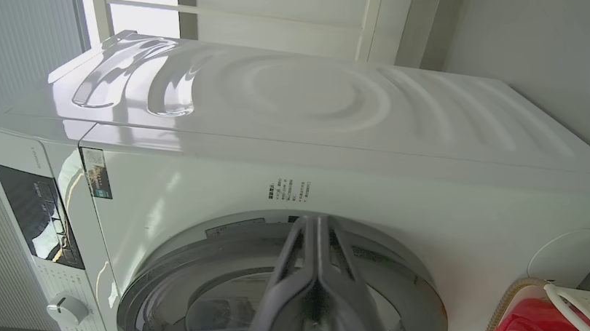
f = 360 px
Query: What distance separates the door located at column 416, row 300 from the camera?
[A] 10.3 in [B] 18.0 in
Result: [B]
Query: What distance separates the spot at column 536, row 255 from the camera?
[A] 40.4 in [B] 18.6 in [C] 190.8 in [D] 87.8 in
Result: [B]
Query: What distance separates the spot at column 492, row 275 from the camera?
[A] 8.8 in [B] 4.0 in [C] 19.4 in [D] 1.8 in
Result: [C]
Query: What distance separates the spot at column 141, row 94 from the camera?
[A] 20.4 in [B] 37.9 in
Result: [A]
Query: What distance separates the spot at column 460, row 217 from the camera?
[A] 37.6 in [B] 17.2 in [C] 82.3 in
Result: [B]
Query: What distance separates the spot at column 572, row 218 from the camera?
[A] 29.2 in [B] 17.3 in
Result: [B]
